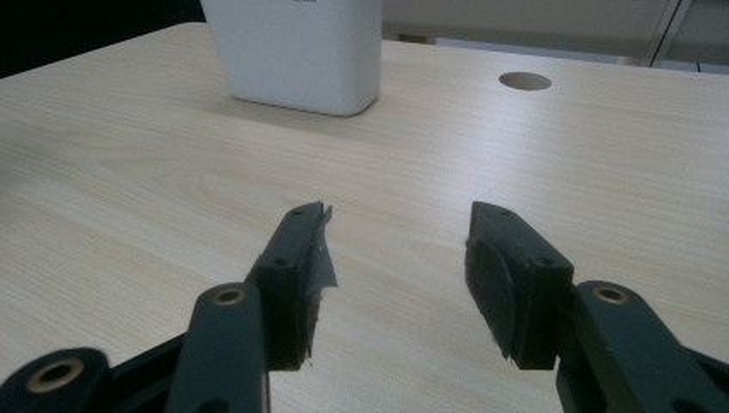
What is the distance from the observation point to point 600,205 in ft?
0.72

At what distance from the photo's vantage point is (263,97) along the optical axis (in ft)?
1.11

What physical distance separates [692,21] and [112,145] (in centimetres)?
162.6

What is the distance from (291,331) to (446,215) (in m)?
0.16

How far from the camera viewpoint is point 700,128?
0.940ft

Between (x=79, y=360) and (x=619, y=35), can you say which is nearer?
(x=79, y=360)

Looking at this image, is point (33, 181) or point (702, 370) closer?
point (702, 370)

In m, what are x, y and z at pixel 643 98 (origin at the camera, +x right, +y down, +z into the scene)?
(0.249, -0.095, 0.329)

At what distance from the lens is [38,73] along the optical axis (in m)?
0.43

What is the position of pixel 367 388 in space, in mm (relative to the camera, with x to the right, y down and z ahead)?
(1, 70, 143)

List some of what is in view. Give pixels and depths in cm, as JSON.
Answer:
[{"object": "holder", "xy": [296, 52], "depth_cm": 29.2}]

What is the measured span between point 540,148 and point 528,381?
18.0 cm

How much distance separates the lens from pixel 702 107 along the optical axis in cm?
31.2

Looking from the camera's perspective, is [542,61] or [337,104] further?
[542,61]

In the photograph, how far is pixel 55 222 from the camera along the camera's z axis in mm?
226

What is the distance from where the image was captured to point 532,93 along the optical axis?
1.132 feet

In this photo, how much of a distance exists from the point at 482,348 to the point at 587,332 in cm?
9.8

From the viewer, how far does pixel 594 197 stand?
22.6 centimetres
